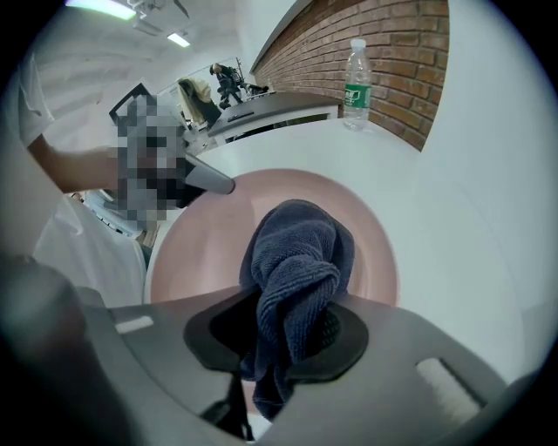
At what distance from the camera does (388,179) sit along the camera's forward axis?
17.5cm

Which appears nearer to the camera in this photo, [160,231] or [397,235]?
[397,235]

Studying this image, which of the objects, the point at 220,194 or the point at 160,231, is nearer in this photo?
the point at 220,194

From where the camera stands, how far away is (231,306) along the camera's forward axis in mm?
63

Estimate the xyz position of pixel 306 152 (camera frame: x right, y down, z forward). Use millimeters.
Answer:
(58, -134, 253)

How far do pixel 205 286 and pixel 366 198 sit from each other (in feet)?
0.818

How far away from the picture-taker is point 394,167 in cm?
18.7

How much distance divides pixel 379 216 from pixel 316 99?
93.4 centimetres

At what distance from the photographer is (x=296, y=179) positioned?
0.555 ft

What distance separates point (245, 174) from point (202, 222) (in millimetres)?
92

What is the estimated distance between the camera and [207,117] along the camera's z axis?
0.828 metres

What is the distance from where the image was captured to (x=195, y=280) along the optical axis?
14.6 centimetres

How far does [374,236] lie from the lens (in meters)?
0.106

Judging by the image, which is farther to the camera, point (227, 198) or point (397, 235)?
point (227, 198)

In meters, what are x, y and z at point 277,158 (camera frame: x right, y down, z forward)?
(-0.002, -0.125, 0.262)

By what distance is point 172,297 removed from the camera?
0.438 ft

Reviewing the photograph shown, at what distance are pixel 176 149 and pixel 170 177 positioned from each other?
0.035 meters

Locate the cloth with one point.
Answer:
(296,261)
